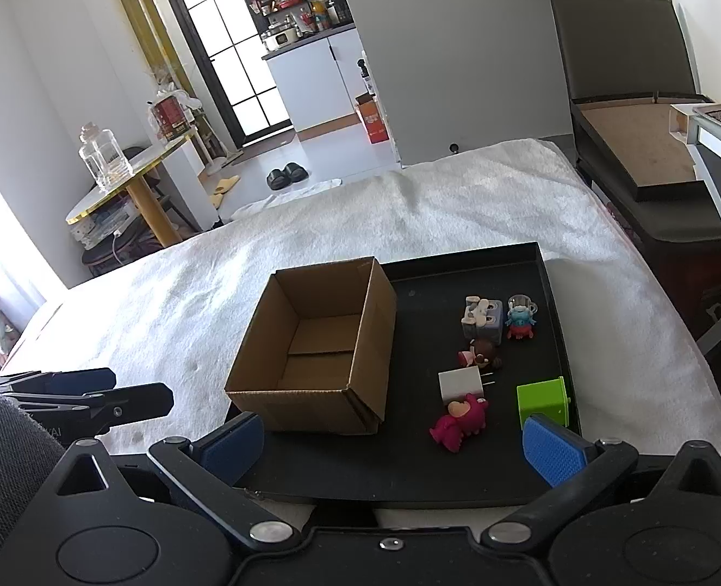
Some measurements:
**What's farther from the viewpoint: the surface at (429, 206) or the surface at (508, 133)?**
surface at (508, 133)

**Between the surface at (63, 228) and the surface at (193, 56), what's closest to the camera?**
surface at (63, 228)

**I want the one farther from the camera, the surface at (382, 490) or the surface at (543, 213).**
surface at (543, 213)

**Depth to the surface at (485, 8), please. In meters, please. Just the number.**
1.24

